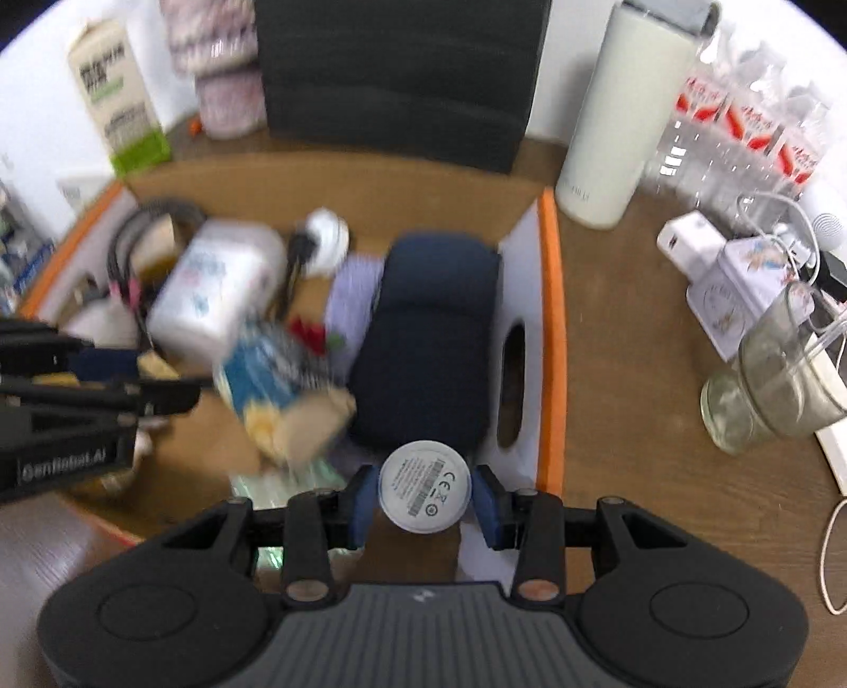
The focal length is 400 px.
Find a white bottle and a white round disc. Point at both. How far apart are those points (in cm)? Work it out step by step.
White bottle: at (625, 111), depth ≈ 19.3 cm
White round disc: at (425, 485), depth ≈ 13.7 cm
Gap across the image ≈ 25.7 cm
Depth gap = 19.3 − 13.7 = 5.6 cm
Total distance = √(gap across the image² + depth gap²) = √(25.7² + 5.6²) = 26.3 cm
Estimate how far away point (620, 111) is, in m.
0.195
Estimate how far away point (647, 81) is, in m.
0.165
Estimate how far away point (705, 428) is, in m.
0.218
